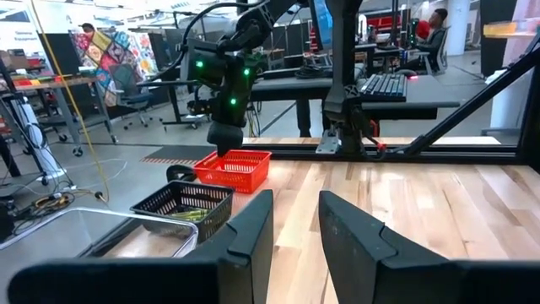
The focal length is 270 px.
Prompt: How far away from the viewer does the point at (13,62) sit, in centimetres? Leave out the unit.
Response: 402.4

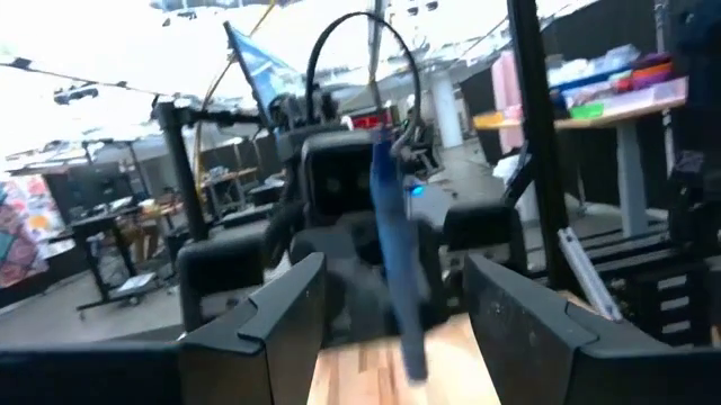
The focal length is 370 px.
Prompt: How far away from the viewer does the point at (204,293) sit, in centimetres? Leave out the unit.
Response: 18.1

